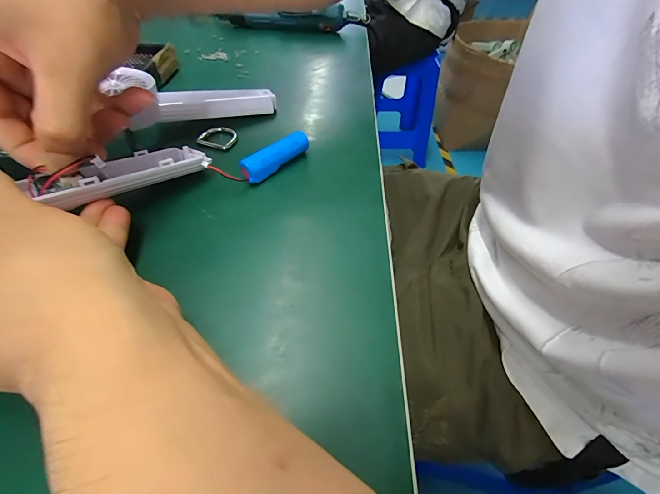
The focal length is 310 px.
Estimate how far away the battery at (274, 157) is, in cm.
26.7
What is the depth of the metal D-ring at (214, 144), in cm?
29.6
